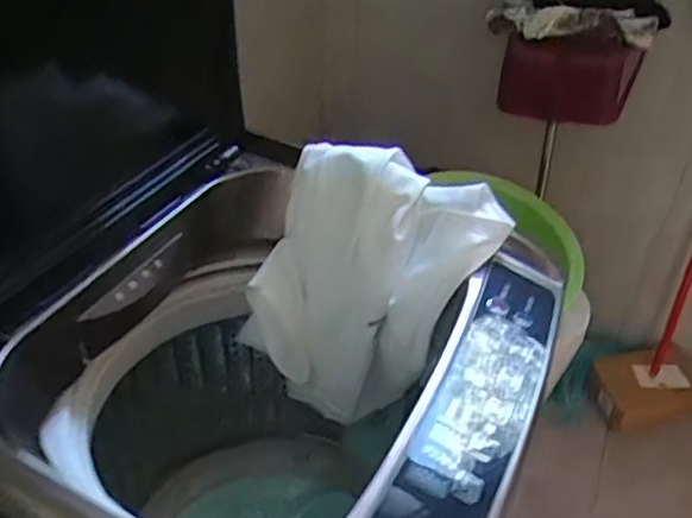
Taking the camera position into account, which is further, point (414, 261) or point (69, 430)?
point (414, 261)

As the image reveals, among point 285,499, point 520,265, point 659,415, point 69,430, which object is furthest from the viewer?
point 659,415

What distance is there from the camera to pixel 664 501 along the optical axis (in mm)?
1512

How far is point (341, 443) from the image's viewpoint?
1146mm

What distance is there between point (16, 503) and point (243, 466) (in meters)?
0.633

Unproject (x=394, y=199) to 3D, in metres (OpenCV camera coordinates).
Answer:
(0.057, -0.071, 0.813)

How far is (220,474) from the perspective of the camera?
3.516 feet

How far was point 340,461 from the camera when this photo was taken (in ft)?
3.766

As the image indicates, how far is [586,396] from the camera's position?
1.749 m

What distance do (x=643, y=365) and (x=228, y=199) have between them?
1441 millimetres

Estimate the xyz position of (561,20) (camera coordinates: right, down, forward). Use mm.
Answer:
(464, -512, 1484)

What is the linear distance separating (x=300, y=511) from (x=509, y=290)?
58.2 centimetres

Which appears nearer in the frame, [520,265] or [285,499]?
[520,265]

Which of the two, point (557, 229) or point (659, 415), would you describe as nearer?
point (557, 229)

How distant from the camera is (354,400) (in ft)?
2.981

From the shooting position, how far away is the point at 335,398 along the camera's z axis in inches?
36.06

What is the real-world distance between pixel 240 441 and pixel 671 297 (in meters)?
1.303

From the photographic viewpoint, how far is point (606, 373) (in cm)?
183.4

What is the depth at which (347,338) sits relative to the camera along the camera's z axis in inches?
33.94

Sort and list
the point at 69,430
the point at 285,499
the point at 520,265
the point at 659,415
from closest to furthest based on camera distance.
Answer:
1. the point at 69,430
2. the point at 520,265
3. the point at 285,499
4. the point at 659,415

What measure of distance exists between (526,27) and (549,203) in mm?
414

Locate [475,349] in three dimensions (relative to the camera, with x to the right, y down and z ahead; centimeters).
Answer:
(12.7, 9.0, 68.1)

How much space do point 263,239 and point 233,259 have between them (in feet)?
0.155
